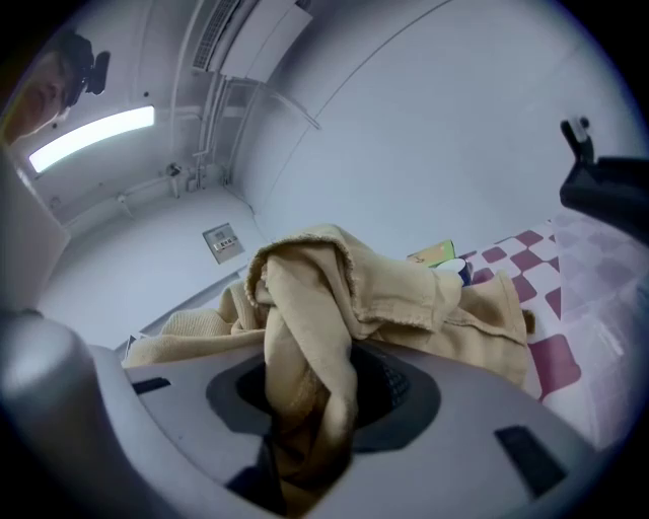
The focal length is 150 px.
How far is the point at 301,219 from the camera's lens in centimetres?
186.8

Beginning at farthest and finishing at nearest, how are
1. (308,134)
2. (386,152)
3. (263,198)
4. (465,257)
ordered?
(263,198), (308,134), (386,152), (465,257)

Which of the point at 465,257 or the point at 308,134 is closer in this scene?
the point at 465,257

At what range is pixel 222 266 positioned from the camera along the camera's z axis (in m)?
1.954

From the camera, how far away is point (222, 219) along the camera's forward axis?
213.2cm

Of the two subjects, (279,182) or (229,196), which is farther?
(229,196)

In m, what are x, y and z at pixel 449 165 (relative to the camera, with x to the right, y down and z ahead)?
(0.885, -0.678, 0.788)

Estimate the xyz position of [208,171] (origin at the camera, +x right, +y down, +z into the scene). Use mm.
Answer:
(-1802, -1415, 1855)

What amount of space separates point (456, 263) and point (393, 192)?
1.057 metres

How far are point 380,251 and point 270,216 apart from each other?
5.525 feet

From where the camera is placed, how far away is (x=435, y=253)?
0.419m

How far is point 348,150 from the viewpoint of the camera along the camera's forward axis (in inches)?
45.79

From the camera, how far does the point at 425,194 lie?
38.89 inches

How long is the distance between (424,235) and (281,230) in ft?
6.021

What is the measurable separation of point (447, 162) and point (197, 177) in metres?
3.015

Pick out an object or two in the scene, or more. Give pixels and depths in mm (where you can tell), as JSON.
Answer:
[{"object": "lit ceiling lamp", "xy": [91, 138]}, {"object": "basket", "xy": [607, 293]}, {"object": "cup", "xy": [456, 268], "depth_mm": 267}, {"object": "red-and-white checked tablecloth", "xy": [553, 360]}, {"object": "green box", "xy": [433, 253], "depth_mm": 429}]

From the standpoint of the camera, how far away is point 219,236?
2.040 m

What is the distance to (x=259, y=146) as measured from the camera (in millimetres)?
1695
